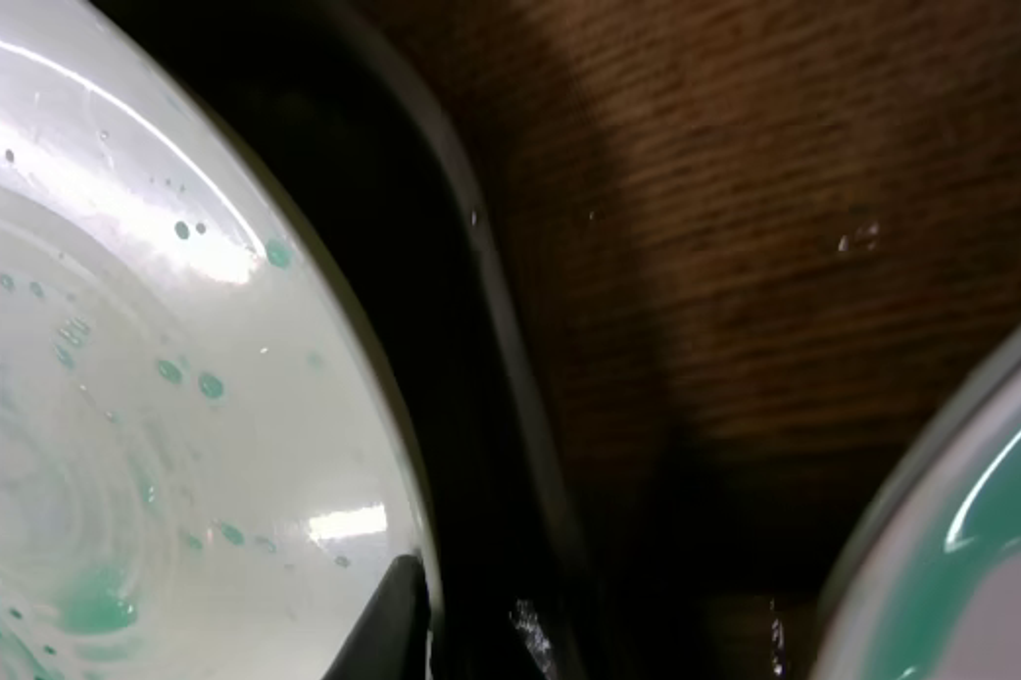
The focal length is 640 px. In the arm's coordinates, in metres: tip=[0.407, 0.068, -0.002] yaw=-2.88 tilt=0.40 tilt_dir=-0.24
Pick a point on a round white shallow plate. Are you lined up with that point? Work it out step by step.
Round white shallow plate: pixel (116, 498)
Where the gripper would land: (452, 555)
Gap right in the picture ≈ -0.063 m
Gap up in the picture ≈ 0.001 m
Picture right, in the arm's axes = (cos(yaw), sin(yaw)) = (cos(-2.88), sin(-2.88)) = (-0.966, -0.259)
Picture up, in the arm's axes = (-sin(yaw), cos(yaw)) = (0.259, -0.966)
Move = gap right × picture right + gap up × picture up = -0.063 × (-0.966, -0.259) + 0.001 × (0.259, -0.966) = (0.061, 0.015) m
New position = tip + move = (0.407, 0.068) + (0.061, 0.015) = (0.468, 0.083) m
Distance to move = √(0.061² + 0.015²) = 0.063 m
Lined up (within 0.02 m)? 0.063 ≥ 0.02, so no
